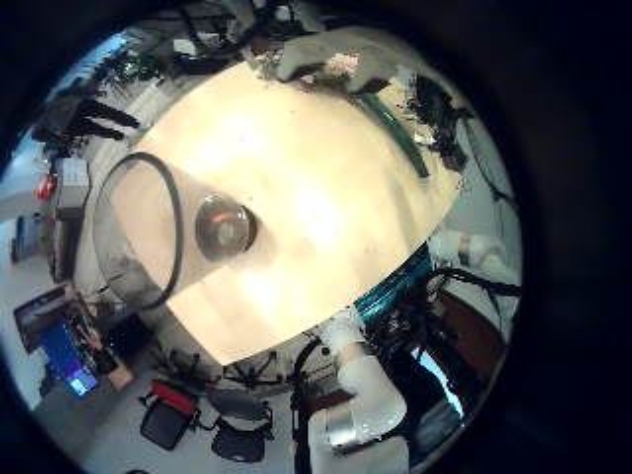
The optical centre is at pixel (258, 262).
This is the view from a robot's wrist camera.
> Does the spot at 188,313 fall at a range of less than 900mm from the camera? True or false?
True.
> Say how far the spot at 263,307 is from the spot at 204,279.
164mm.
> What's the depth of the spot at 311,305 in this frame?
335mm.
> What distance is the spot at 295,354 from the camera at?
1223mm.
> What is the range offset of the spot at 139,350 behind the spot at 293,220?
1070mm.
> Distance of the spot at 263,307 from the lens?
354mm.
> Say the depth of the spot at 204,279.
359mm.
